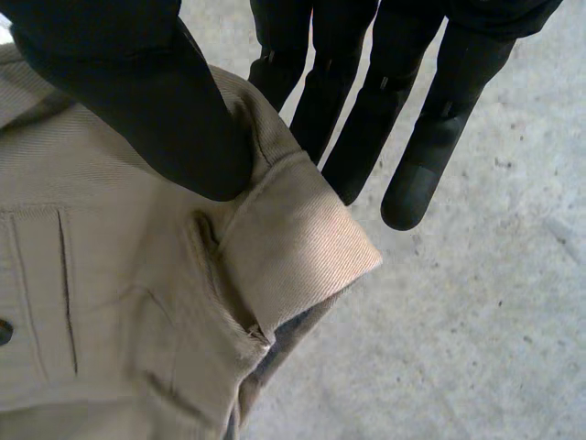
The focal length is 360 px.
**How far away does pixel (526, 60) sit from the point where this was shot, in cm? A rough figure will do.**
54

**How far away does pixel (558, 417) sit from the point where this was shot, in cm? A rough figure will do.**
47

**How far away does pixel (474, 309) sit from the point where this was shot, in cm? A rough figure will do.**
51

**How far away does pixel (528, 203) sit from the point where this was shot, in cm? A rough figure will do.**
51

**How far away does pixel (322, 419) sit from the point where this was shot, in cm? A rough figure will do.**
53

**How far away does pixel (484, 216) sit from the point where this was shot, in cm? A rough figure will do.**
52

